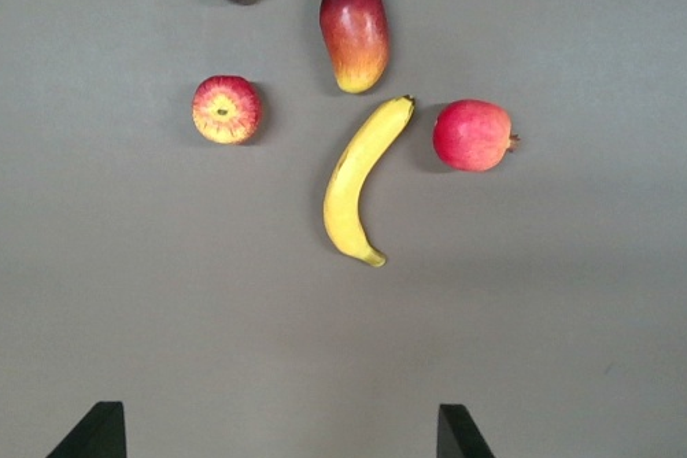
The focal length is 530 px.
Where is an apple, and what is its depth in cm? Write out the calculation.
Position in the image: (225, 107)
Endpoints: (192, 109), (261, 109)
Apparent size = 261 - 192 = 69 px
True size ≈ 6.9 cm
Depth = focal length * true size / apparent size = 530 * 6.9 / 69 = 53.0 cm
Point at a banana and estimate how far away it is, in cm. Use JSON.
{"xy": [390, 118], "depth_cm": 56.0}
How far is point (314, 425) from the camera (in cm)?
67.6
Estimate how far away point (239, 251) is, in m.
0.63
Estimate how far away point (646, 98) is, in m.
0.58
